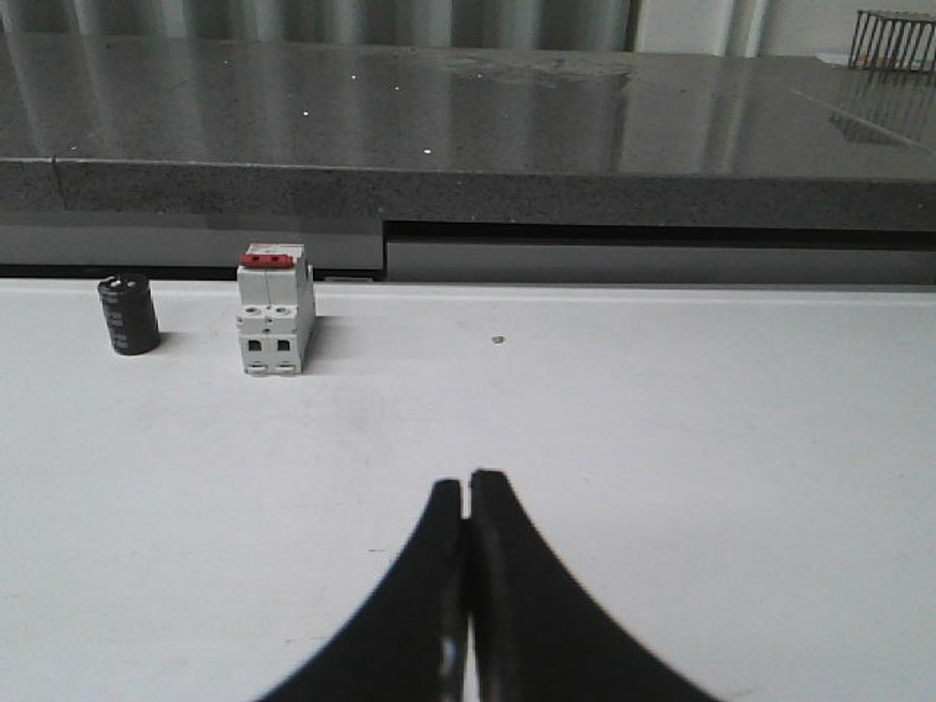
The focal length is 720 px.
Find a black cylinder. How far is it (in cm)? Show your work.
Pixel: (125, 293)
Edge pixels: (120, 276), (140, 352)
Size in pixels = √((140 − 120)² + (352 − 276)²) = 79 px
Real size ≈ 5.1 cm
Distance = focal length × real size ÷ size in pixels = 720 × 5.1 ÷ 79 = 46.5 cm
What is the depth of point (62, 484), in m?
0.37
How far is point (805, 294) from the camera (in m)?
0.58
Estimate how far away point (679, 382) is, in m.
0.47
